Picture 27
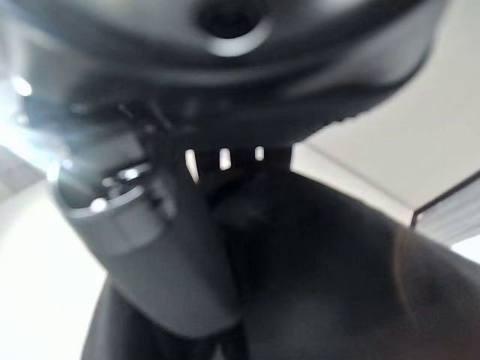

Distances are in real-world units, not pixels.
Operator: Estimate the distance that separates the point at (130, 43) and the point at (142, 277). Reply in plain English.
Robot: Around 7.1 centimetres.
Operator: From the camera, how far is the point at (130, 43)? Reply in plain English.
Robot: It's about 5.3 centimetres away.
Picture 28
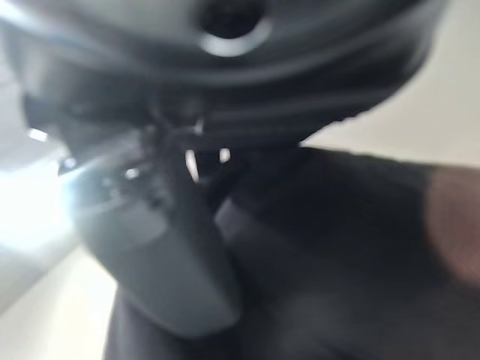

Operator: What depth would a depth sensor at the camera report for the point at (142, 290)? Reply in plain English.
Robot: About 8.2 centimetres from the camera.
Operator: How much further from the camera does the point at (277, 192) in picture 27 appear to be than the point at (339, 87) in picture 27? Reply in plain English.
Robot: That's about 6.7 centimetres.
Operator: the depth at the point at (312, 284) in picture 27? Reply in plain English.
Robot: It's 10.5 centimetres away.
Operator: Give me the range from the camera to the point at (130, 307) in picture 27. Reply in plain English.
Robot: The point at (130, 307) in picture 27 sits about 10.6 centimetres away.
